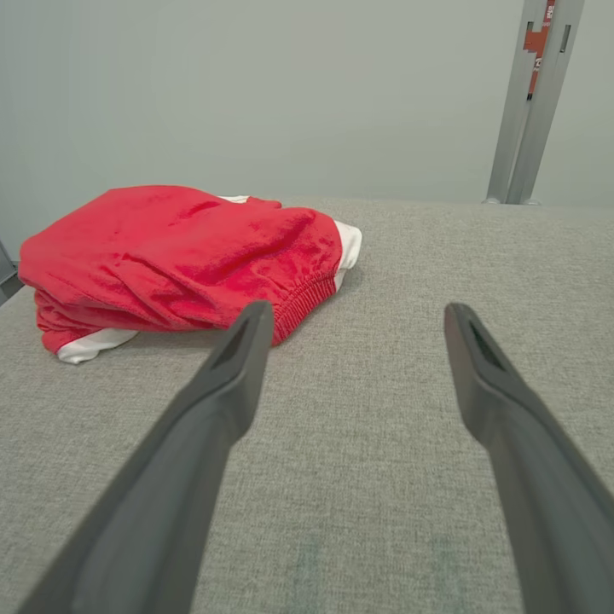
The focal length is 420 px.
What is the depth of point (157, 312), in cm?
22.3
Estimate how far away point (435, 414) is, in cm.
20.0
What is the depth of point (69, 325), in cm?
22.9
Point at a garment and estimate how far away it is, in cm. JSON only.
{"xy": [165, 254], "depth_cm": 23.1}
